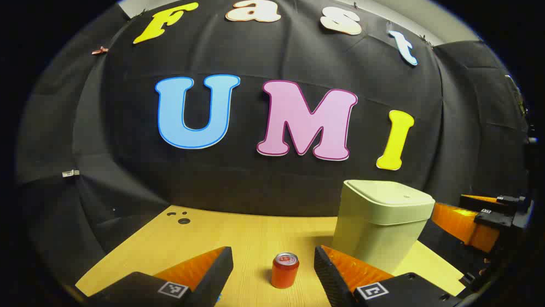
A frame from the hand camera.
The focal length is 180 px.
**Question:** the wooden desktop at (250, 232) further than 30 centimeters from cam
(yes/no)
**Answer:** yes

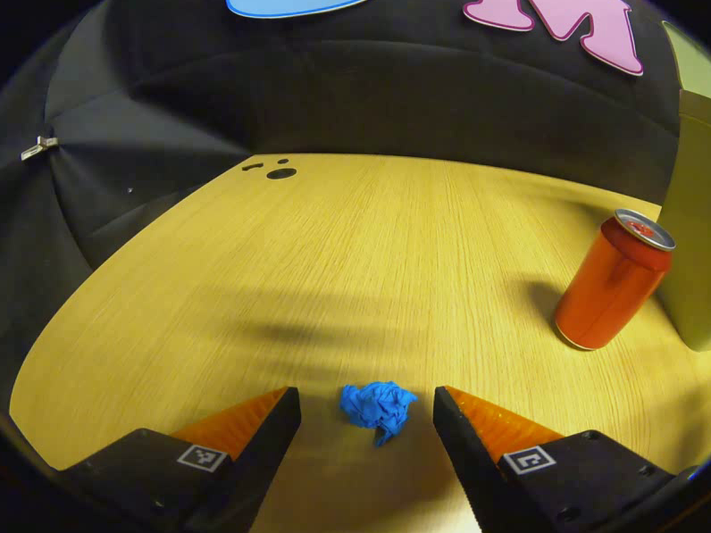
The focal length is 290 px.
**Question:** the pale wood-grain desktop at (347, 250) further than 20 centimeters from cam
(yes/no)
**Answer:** yes

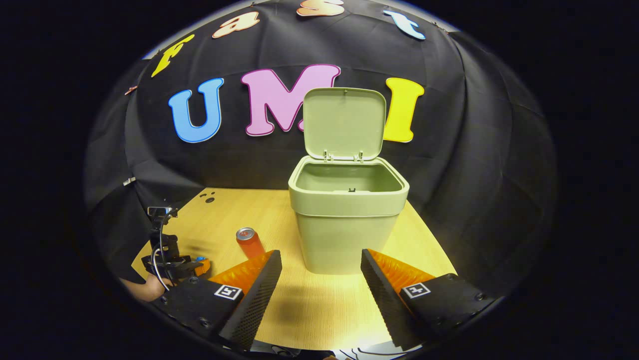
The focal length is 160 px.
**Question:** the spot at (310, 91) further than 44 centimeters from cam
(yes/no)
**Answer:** no

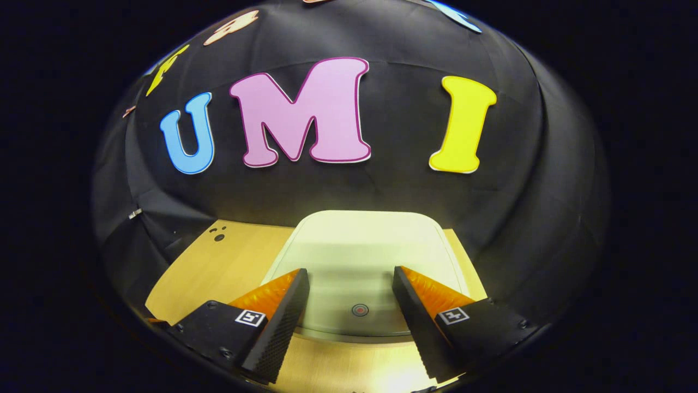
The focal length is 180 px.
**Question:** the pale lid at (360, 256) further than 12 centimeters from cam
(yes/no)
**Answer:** yes

